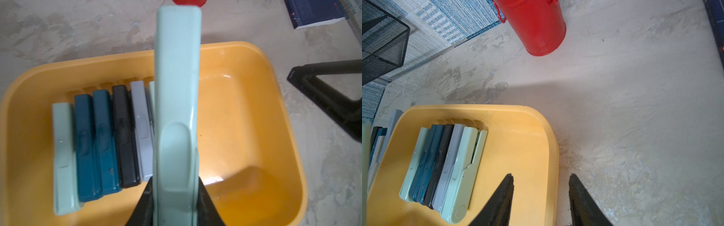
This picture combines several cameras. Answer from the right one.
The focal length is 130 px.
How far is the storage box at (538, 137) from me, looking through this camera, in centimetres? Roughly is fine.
21 cm

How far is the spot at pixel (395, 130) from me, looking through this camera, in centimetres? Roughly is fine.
27 cm

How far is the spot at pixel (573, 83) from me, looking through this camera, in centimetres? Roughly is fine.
22 cm

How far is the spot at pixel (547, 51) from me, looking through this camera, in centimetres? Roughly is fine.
25 cm

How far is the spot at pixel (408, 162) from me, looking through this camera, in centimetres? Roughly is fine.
28 cm

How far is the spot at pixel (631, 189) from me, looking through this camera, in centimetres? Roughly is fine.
15 cm

